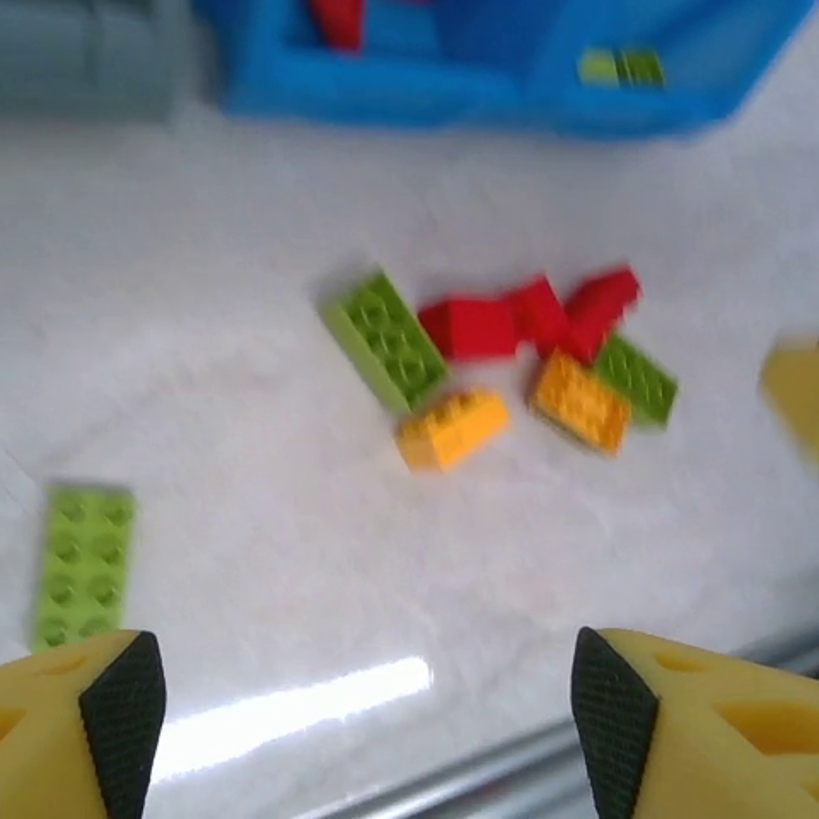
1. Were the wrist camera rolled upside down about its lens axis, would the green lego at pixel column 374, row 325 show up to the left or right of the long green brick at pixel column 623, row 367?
right
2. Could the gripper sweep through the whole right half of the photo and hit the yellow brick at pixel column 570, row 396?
yes
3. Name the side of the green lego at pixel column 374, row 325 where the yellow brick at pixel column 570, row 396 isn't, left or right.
left
